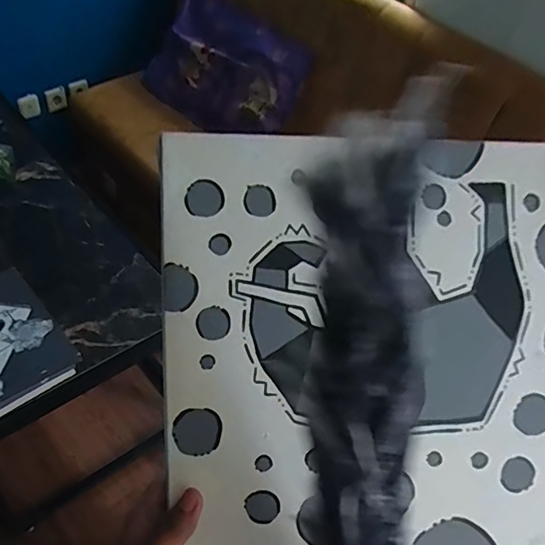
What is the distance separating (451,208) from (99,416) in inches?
54.39

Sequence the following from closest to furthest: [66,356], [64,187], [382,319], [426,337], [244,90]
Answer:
[382,319]
[426,337]
[66,356]
[64,187]
[244,90]

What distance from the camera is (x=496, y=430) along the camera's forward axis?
37.6 centimetres

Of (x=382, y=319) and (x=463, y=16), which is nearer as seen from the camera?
(x=382, y=319)

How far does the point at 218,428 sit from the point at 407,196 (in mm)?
182

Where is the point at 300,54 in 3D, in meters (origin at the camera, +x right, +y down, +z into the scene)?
(0.072, -0.657, 1.701)

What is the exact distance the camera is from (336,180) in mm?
262

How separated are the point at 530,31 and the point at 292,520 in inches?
64.01

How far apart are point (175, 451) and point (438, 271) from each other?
0.23 metres

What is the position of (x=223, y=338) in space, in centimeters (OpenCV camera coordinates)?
(-3.4, 4.6, 33.6)

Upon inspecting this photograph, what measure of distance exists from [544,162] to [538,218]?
0.04m

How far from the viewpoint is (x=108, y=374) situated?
105.0 centimetres

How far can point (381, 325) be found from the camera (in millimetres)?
259

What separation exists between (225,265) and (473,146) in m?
0.21

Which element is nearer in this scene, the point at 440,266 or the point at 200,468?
the point at 200,468

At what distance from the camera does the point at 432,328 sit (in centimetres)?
37.6

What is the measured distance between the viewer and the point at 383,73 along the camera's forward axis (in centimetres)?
157.3

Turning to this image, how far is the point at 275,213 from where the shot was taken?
1.184ft

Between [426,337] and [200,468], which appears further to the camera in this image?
[426,337]

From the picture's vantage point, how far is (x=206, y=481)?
1.037 feet

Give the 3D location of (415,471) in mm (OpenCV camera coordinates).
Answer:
(101, 143, 355)

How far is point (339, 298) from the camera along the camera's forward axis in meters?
0.26

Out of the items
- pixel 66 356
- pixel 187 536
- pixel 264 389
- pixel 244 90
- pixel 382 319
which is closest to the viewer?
pixel 382 319
